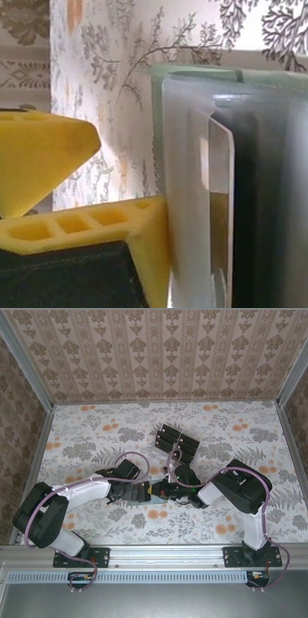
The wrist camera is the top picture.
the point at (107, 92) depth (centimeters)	27.2
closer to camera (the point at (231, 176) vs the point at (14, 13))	point at (231, 176)
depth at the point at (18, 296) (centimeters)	11.1
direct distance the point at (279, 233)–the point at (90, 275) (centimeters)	4.8
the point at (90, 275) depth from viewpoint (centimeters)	11.8
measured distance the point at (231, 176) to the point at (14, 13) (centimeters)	53.1
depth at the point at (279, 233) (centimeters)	10.1
